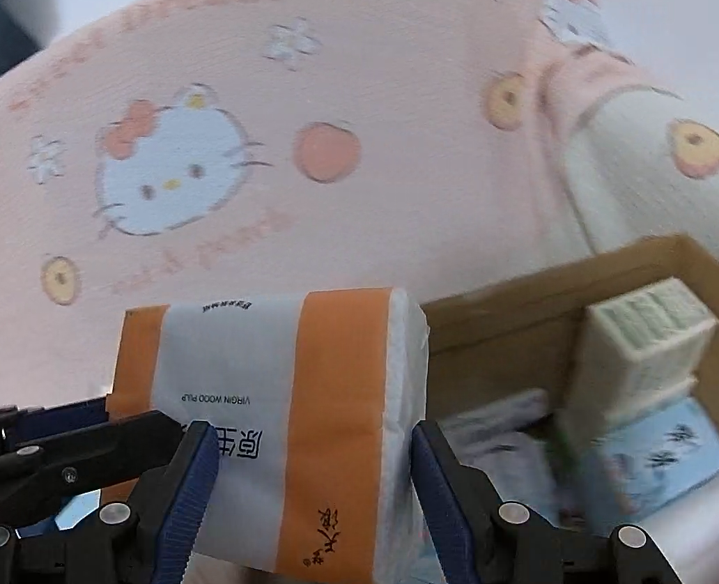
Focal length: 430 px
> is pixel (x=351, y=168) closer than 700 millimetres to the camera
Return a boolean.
true
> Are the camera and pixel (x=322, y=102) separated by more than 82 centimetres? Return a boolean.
false
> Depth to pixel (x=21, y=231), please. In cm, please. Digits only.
40.6
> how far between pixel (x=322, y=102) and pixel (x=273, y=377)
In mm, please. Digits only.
371
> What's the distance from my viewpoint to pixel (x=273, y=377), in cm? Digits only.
11.7
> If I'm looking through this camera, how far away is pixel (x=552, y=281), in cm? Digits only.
23.5
